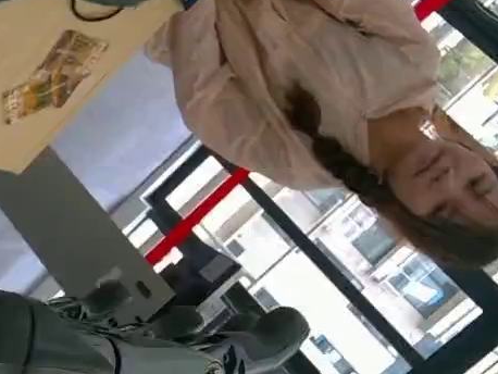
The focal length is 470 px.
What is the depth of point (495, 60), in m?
2.95
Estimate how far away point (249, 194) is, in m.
3.48
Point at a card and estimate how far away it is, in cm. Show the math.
Location: (53, 75)
Opposite edges: (7, 124), (94, 37)
Apparent span = sqrt((94 - 7)^2 + (124 - 37)^2) = 123 px
Physical span ≈ 14.3 cm
Depth = focal length * physical span / apparent span = 470 * 14.3 / 123 = 54.6 cm
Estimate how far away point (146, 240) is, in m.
3.67
